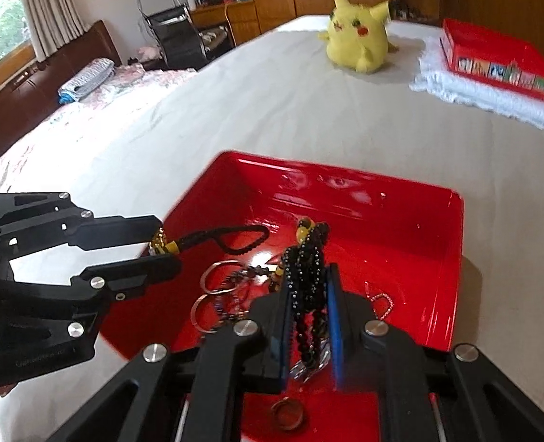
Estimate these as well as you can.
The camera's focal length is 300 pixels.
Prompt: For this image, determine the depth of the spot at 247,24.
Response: 2.075 metres.

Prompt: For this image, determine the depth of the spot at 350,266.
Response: 0.268 metres.

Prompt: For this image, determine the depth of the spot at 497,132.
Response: 0.339 metres.

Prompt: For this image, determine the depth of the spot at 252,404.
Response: 0.207 metres.

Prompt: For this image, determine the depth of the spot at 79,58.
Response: 1.829 metres.

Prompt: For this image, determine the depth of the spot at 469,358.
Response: 0.059 metres.

